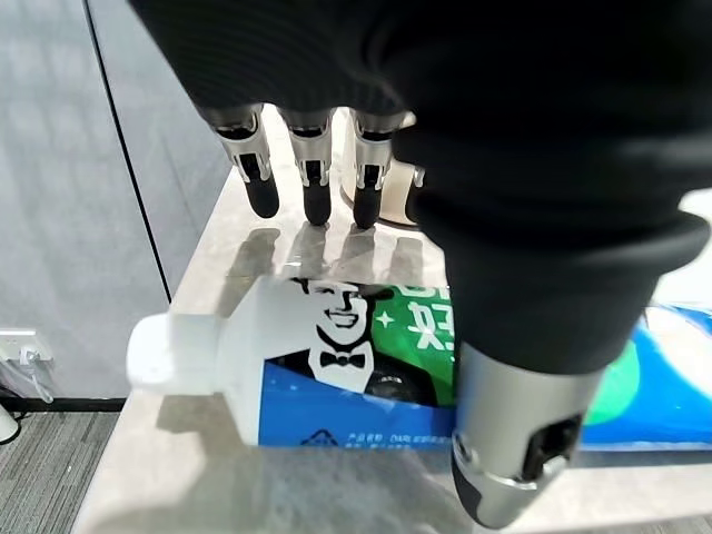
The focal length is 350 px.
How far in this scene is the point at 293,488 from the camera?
0.12 metres

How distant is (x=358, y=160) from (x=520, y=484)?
148mm

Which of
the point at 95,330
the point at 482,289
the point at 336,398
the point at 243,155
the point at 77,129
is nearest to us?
the point at 482,289

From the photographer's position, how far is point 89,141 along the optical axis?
475mm

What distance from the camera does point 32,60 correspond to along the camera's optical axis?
16.22 inches

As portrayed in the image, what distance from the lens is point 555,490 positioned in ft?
0.41

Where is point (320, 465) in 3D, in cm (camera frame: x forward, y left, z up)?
(12.4, 1.5, -6.4)

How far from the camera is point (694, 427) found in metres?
0.12

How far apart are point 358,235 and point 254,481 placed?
14.0cm

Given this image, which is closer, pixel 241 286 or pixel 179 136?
pixel 241 286

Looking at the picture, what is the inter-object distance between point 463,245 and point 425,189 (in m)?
0.01

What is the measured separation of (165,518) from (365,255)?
14.4cm

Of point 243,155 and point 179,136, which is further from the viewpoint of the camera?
point 179,136

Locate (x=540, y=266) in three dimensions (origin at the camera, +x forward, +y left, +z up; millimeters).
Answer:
(52, -27, 3)

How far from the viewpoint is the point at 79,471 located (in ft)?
2.41

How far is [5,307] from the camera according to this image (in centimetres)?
63.6

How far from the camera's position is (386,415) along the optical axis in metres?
0.10

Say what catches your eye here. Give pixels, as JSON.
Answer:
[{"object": "cap", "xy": [167, 353]}]
